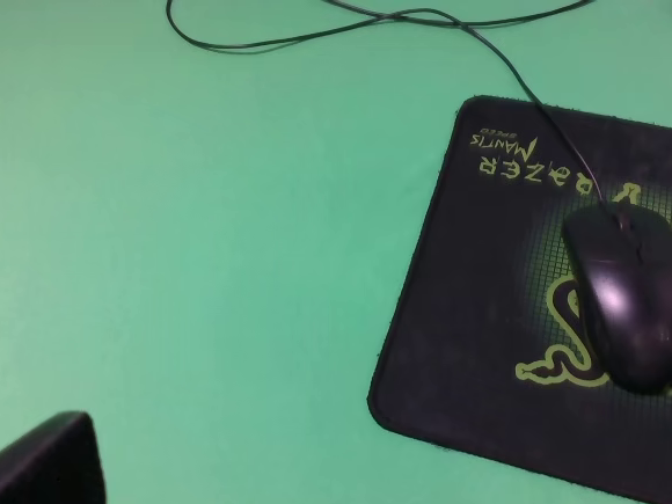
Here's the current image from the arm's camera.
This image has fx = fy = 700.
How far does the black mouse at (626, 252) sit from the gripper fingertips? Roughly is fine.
Distance from the claw tips to the black mouse at (626, 252) is estimated at 11 in.

